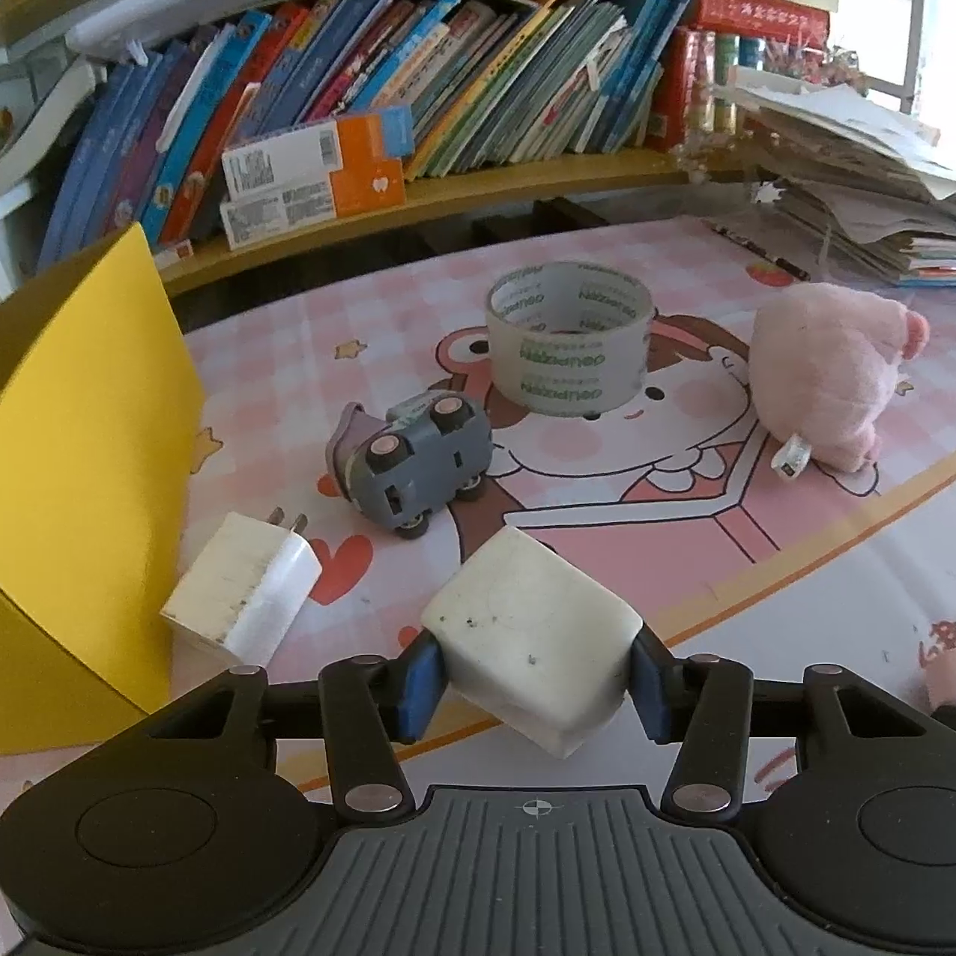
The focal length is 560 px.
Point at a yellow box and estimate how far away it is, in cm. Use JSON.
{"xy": [67, 462], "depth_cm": 13.4}
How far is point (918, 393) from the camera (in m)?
0.277
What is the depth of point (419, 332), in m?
0.321
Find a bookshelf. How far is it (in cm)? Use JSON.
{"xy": [389, 80], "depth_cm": 34.9}
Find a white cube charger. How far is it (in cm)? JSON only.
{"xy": [531, 638], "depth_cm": 13.3}
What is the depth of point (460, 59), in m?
0.363
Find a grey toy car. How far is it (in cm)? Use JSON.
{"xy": [411, 455], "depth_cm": 19.7}
